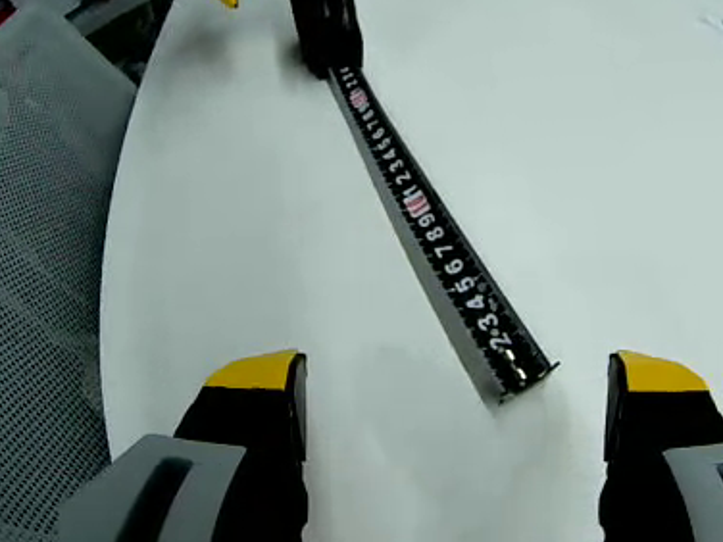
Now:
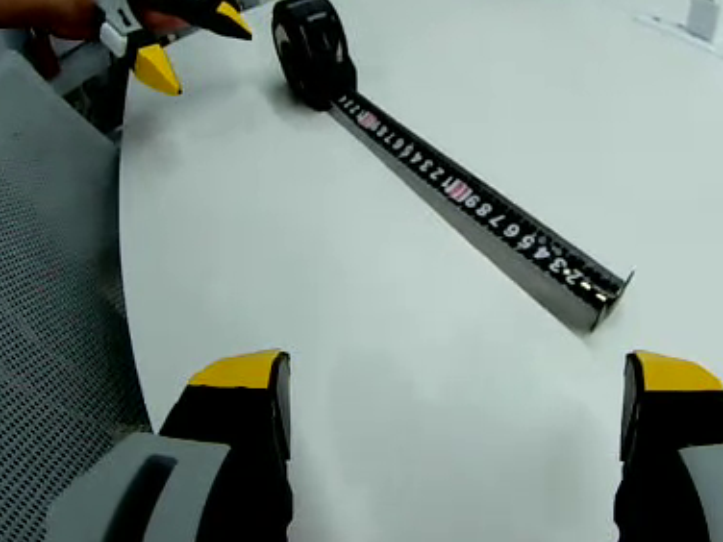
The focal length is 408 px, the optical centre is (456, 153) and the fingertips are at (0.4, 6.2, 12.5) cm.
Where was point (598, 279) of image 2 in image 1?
[525, 351]
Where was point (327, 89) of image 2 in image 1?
[328, 57]
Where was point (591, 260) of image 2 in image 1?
[524, 328]
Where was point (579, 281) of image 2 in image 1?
[504, 348]
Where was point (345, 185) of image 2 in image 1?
[314, 169]
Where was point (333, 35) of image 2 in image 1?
[338, 2]
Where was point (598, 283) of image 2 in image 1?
[524, 357]
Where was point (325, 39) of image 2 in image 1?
[326, 6]
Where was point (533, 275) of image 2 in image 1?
[459, 325]
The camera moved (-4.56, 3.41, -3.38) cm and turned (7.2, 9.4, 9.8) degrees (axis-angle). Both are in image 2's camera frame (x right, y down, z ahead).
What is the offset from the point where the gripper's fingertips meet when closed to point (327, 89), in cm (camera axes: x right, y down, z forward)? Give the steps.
In image 1: (328, 57)
Lens distortion: small
Without the rotation = (328, 57) rotated by (-7.2, -9.4, -9.8) degrees = (242, 135)
Disparity in x = 242 - 327 = -85 px
Pixels from centre = 242 - 456 = -214 px
Depth = (focal length · move right - pixels from centre · move ahead) / disparity = (408 · (-4.56) - (-214) · (-3.38)) / (-85) = (-1860.48 - 723.32) / (-85) = -2583.8 / (-85) = 30.4 cm
Right of the camera ≈ -10.0 cm
Down from the camera ≈ -5.0 cm
From the fingertips = (right, down, depth) - fingertips = (-10.0, -5.0, 30.4) - (0.4, 6.2, 12.5) = (-10.4, -11.2, 17.9) cm
Would the fingertips close on that exact spot? no
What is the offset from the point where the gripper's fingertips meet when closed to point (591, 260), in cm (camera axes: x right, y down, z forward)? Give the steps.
In image 1: (524, 328)
Lens distortion: noticeable, but triangulation still works here
Without the rotation = (524, 328) rotated by (-7.2, -9.4, -9.8) degrees = (493, 379)
Disparity in y = 379 - 260 = 119 px
Pixels from centre = 379 - 153 = 226 px
Depth = (focal length · move down - pixels from centre · move ahead) / disparity = (408 · 3.41 - 226 · (-3.38)) / 119 = (1391.28 - (-763.88)) / 119 = 2155.16 / 119 = 18.1 cm
Right of the camera ≈ 6.4 cm
Down from the camera ≈ 5.1 cm
From the fingertips = (right, down, depth) - fingertips = (6.4, 5.1, 18.1) - (0.4, 6.2, 12.5) = (6.0, -1.1, 5.6) cm
Would the fingertips close on that exact spot? no
